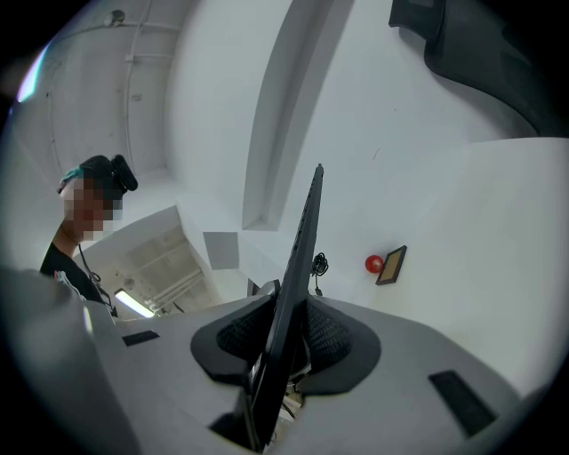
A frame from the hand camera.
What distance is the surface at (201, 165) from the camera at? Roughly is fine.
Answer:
about 53 cm
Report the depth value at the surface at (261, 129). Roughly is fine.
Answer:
about 40 cm
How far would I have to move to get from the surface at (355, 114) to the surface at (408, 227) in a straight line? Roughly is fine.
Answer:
about 37 cm
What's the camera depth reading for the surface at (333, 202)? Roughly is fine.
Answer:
about 42 cm
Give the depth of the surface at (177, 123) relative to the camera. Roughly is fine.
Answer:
about 41 cm
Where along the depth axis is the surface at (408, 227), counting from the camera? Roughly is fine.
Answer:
about 32 cm
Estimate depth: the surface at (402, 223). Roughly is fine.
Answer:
about 33 cm
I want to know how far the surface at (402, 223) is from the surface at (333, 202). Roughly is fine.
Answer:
about 22 cm
